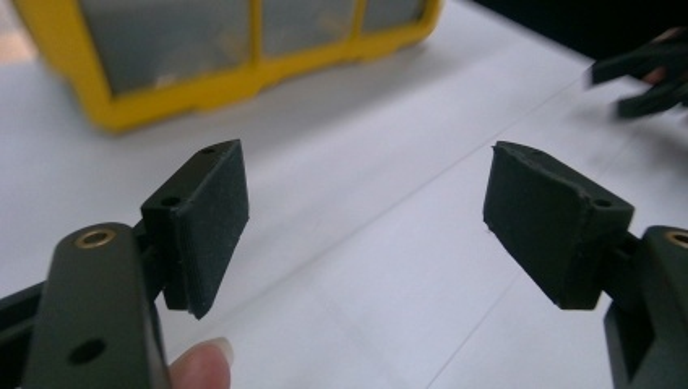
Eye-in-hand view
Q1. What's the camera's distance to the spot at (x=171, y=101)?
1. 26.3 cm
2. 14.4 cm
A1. 1.

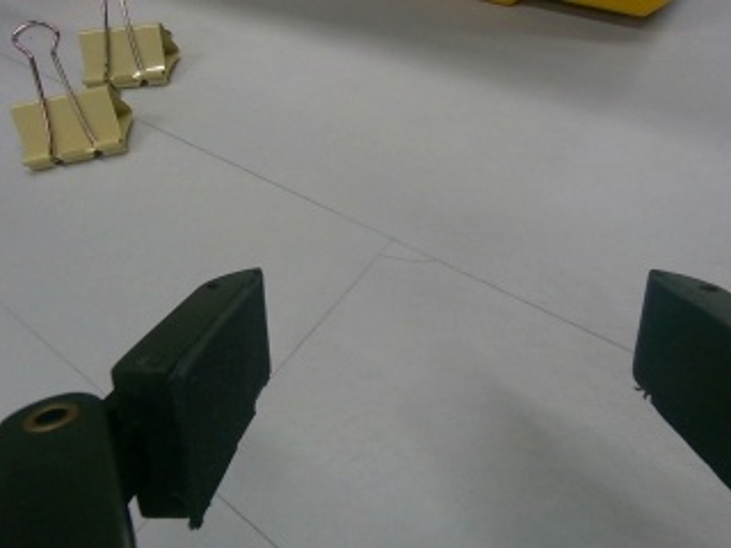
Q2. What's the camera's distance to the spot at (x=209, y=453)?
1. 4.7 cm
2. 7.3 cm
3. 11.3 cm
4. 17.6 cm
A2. 2.

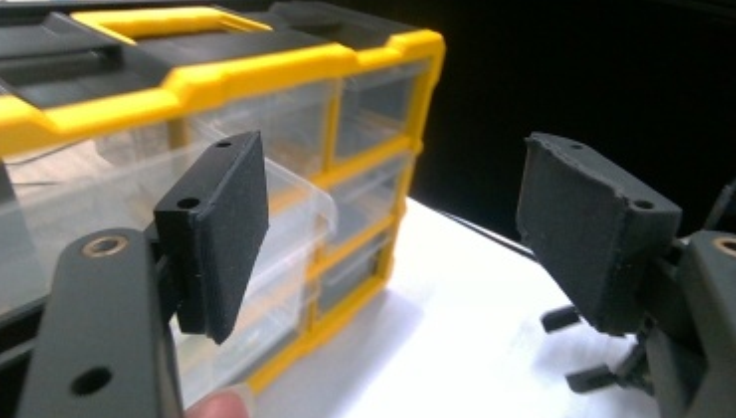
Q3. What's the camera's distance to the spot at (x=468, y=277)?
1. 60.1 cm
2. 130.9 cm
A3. 1.

